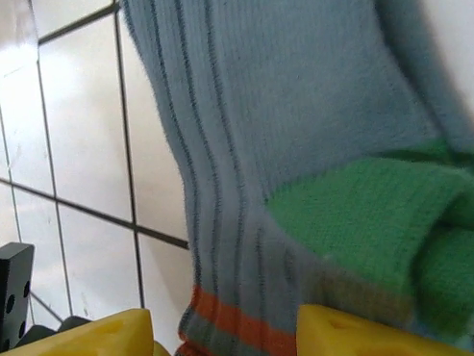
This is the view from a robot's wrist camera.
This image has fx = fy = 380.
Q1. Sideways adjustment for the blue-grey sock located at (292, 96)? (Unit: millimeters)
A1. 19 mm right

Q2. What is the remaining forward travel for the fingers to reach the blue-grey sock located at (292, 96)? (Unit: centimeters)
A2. ~3.6 cm

